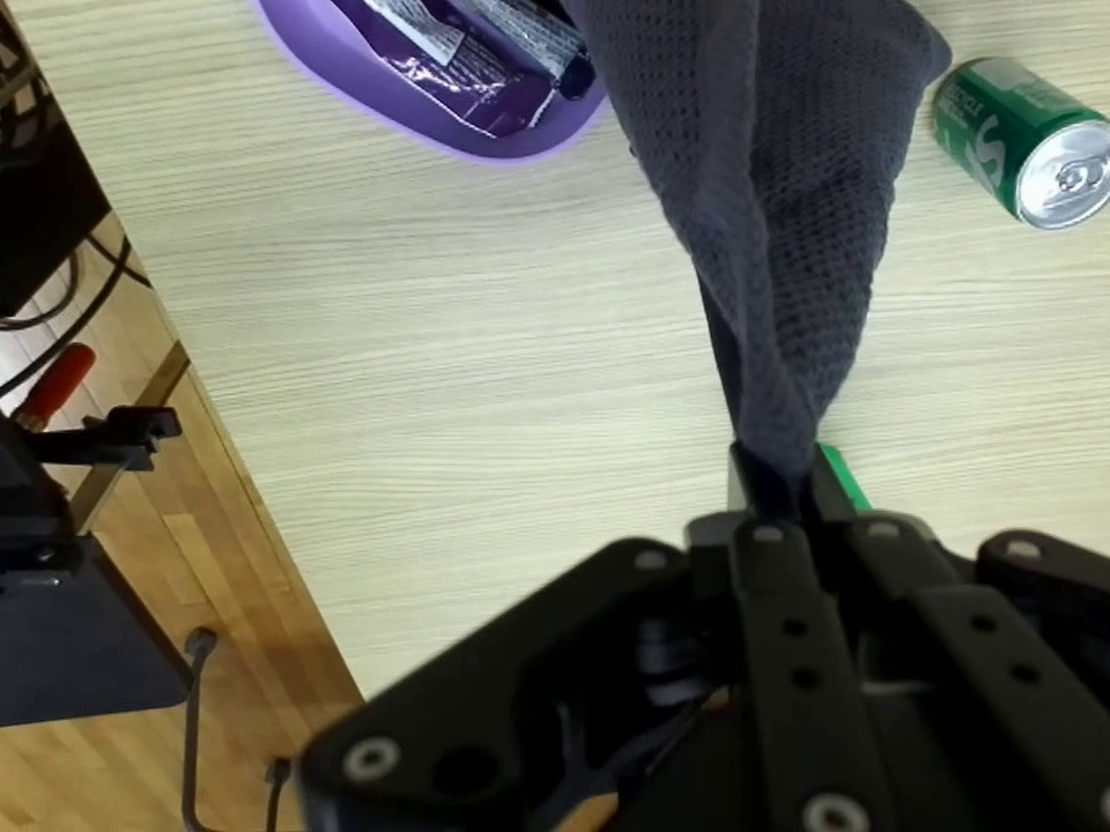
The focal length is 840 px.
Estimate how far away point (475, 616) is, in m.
0.723
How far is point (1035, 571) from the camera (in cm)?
11.6
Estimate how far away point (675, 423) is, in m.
0.608
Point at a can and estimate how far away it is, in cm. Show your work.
Position in the image: (1036, 146)
Edge pixels: (994, 195), (1059, 89)
Size in the image = √((1059 - 994)² + (195 - 89)²) = 124 px
Actual size ≈ 5.6 cm
Depth = focal length × actual size / size in the image = 840 × 5.6 / 124 = 37.9 cm
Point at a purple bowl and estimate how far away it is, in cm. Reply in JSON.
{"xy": [317, 36], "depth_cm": 41.5}
